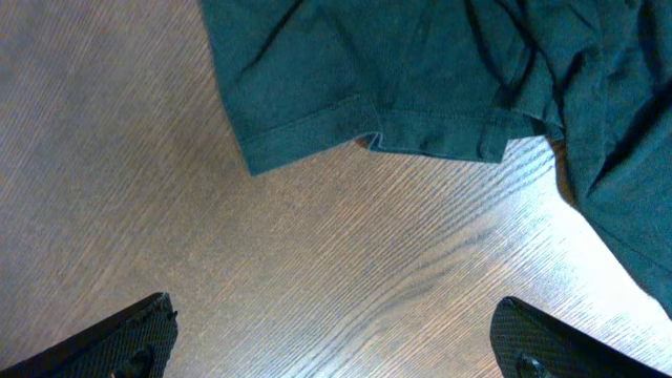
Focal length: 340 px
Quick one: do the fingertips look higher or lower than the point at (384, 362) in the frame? higher
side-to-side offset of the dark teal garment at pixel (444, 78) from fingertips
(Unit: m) right 0.064
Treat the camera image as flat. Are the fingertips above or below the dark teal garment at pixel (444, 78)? below
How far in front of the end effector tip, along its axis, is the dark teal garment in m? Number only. 0.133
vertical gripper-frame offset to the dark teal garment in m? up 0.047
